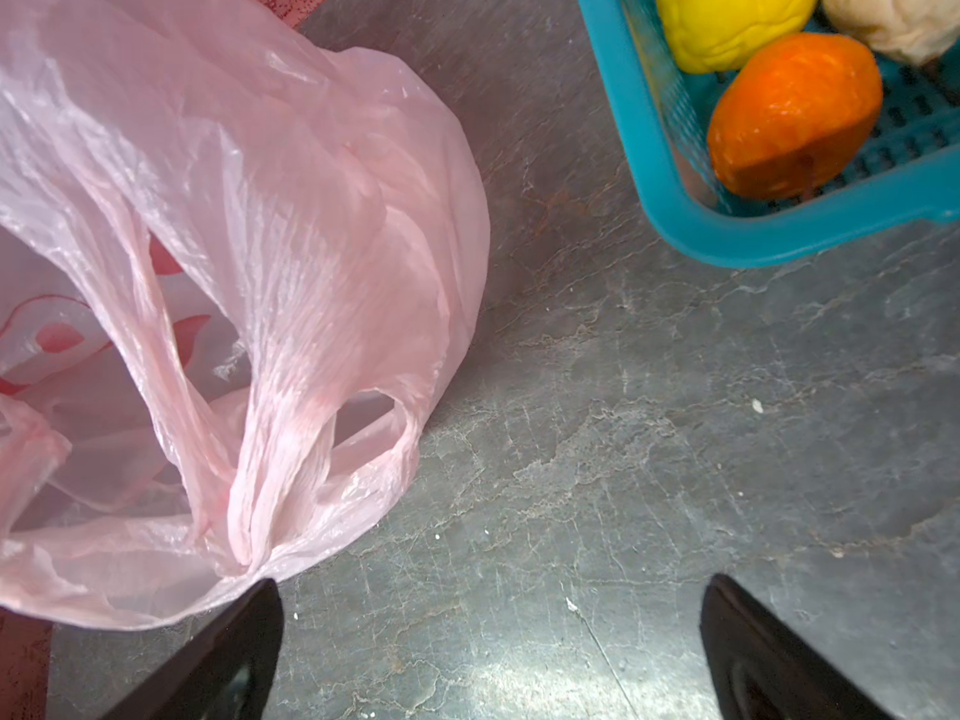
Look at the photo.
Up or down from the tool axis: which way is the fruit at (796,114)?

up

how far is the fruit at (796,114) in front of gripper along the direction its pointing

4.9 in

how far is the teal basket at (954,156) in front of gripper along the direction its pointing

2.1 in

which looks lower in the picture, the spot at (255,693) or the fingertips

the spot at (255,693)

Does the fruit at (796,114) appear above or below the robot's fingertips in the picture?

above

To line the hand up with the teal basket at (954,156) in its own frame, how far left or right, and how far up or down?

right: 4.6 in; up: 3.2 in

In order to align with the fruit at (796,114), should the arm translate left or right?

right

